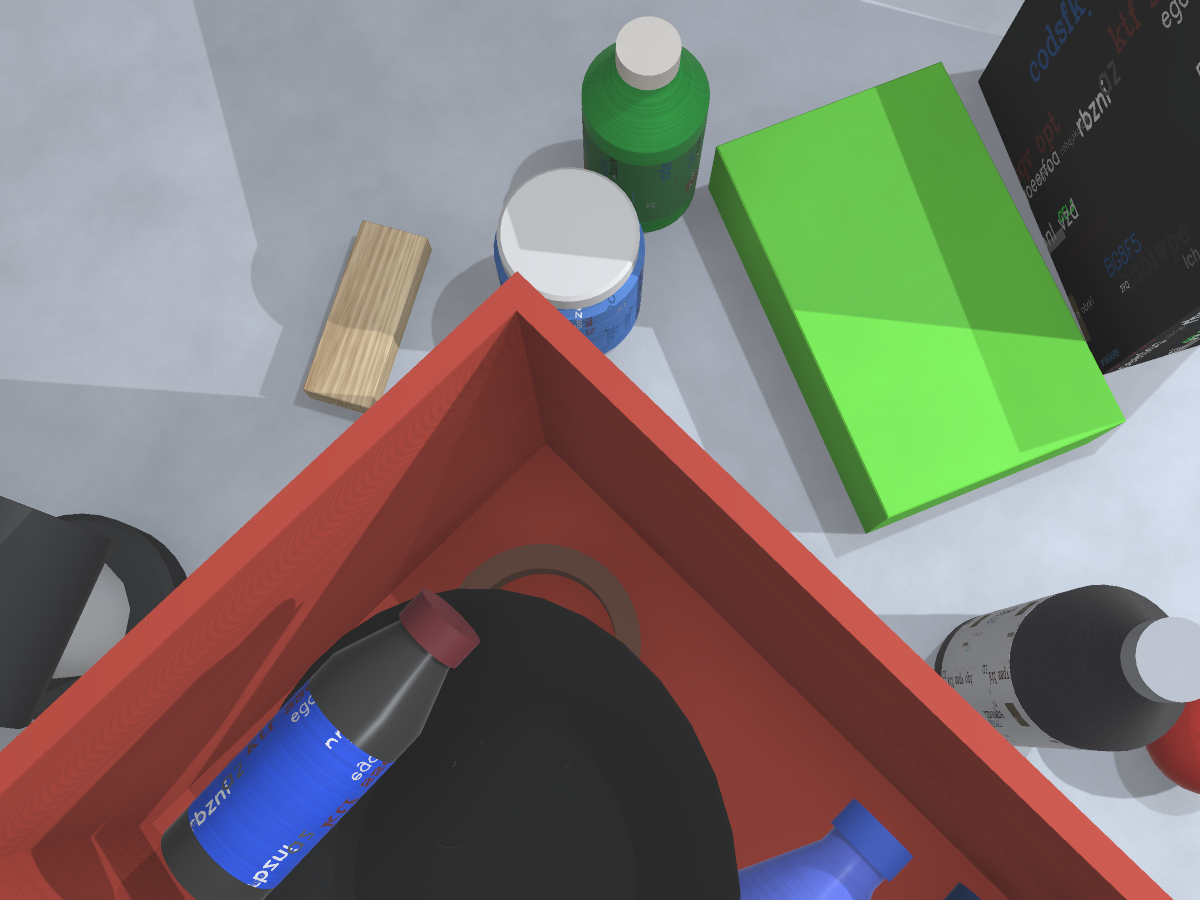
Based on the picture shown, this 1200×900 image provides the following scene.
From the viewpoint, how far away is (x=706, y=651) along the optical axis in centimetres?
63.0

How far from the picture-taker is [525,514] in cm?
64.6

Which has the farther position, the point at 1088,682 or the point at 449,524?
the point at 449,524

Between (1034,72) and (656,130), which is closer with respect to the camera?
(656,130)

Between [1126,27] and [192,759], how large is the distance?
0.547 meters

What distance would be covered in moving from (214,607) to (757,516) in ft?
0.642

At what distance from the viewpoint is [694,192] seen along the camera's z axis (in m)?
0.689

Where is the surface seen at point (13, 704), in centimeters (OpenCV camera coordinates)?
(-24.1, 10.5, 49.9)

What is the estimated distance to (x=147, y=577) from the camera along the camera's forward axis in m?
0.608

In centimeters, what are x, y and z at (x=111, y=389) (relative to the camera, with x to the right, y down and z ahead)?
(-26.8, -3.3, 66.6)

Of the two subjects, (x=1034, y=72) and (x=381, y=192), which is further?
(x=381, y=192)

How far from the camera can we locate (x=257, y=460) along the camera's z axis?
65.6 cm

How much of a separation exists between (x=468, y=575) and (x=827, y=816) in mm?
218

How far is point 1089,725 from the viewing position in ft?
1.556

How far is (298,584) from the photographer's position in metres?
0.492

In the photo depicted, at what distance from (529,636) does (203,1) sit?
46.9 cm

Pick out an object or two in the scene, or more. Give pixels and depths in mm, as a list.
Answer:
- block [368,317]: 654 mm
- bottle [316,756]: 440 mm

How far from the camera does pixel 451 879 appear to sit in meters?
0.476
